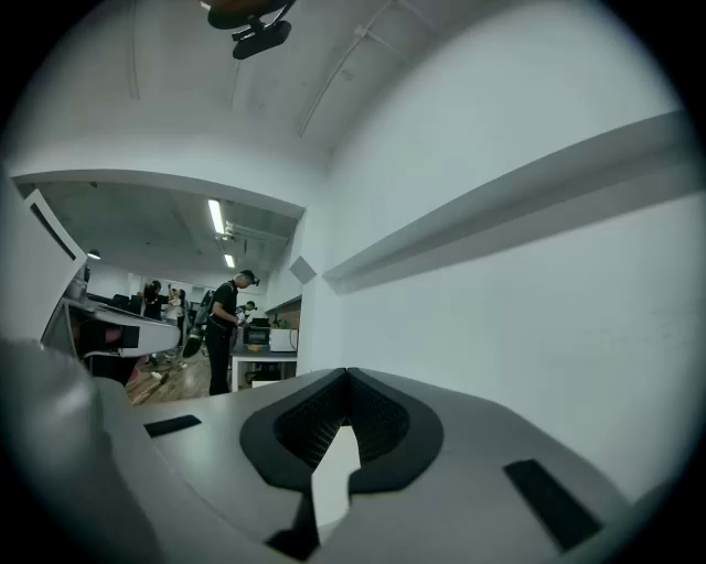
From the camera, how far is the spot at pixel 293,267? -> 147.6cm
By what amount is the spot at pixel 282,252 deeper than the spot at pixel 442,372? -> 335.4cm
Checking: how far is the spot at pixel 349,195 from my camera right now? -> 113.5cm
Give the depth of the spot at pixel 222,269 relative to the camera. -> 488.5cm
In three-dimensional space, how far apart are the spot at pixel 349,195 and the spot at pixel 282,252? -> 322.4cm
quick q: the spot at pixel 364,281 under 200cm from the cam? -> yes
If I'm looking through this camera, how far away is the spot at pixel 371,275? -> 103.0cm
Next, the distance between the spot at pixel 364,281 and the spot at pixel 222,269. -> 593.4cm
